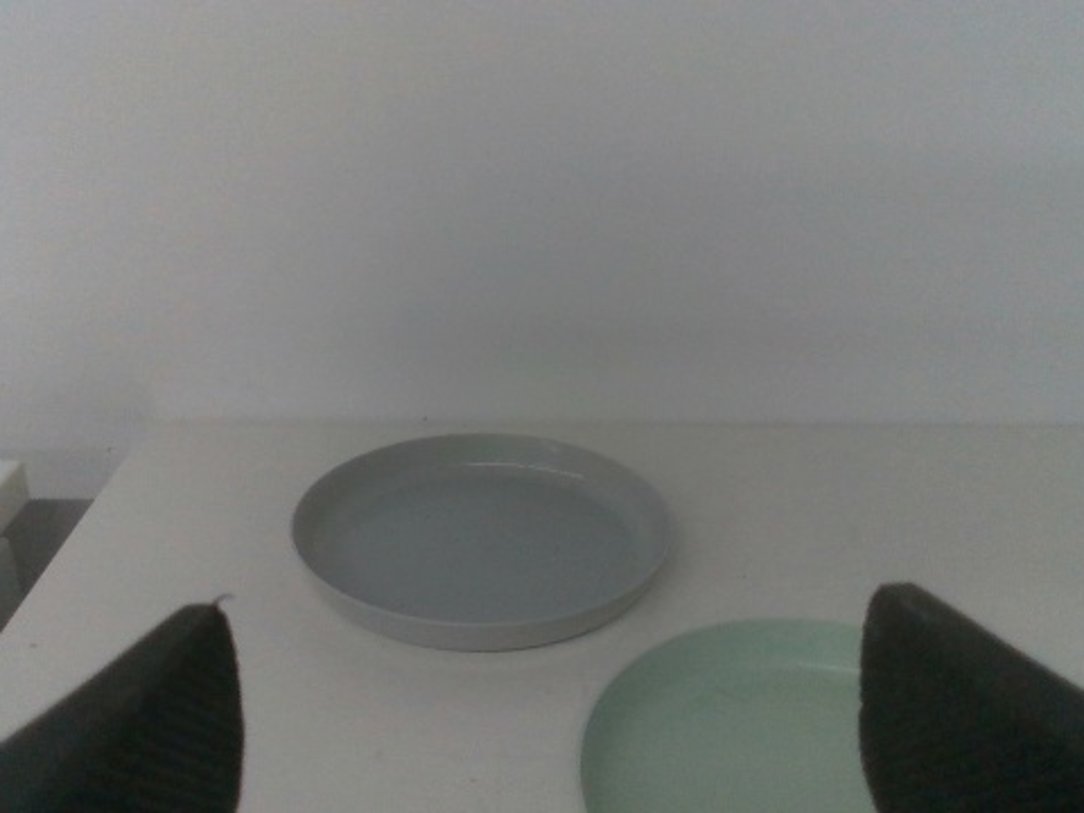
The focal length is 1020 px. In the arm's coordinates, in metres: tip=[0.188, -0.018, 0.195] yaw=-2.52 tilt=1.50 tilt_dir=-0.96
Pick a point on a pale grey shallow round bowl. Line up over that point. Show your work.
Pale grey shallow round bowl: pixel (479, 540)
Going straight down, the gripper lands: below the image
Gap right in the image ≈ -0.009 m
Gap up in the image ≈ 0.351 m
Image right, in the arm's axes = (cos(yaw), sin(yaw)) = (cos(-2.52), sin(-2.52)) = (-0.813, -0.582)
Image up, in the arm's axes = (-sin(yaw), cos(yaw)) = (0.582, -0.813)
Move = gap right × image right + gap up × image up = -0.009 × (-0.813, -0.582) + 0.351 × (0.582, -0.813) = (0.212, -0.280) m
New position = tip + move = (0.188, -0.018) + (0.212, -0.280) = (0.400, -0.298) m
Distance to move = √(0.212² + (-0.280)²) = 0.351 m
Lined up before the move (within 0.02 m)? 0.351 ≥ 0.02, so no
